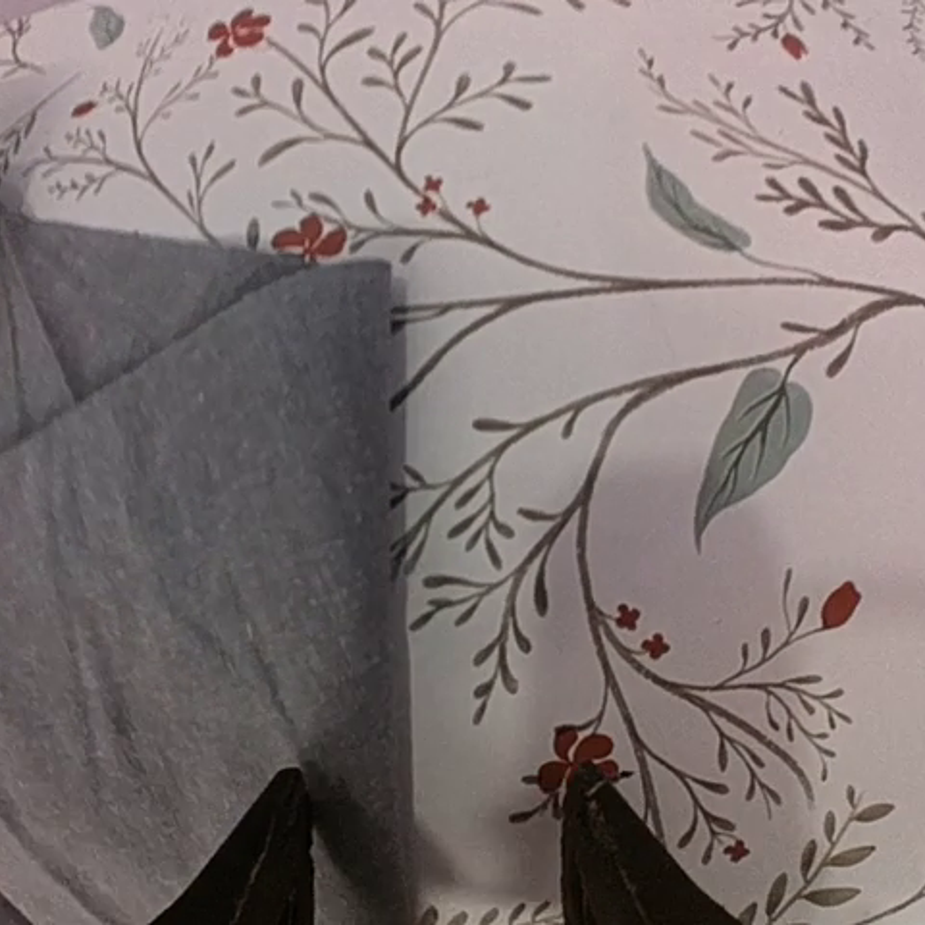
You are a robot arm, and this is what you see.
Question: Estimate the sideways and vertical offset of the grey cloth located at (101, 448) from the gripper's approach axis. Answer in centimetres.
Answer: 6.5 cm left / 3.9 cm up

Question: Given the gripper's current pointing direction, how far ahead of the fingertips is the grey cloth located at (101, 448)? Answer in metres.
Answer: about 0.046 m

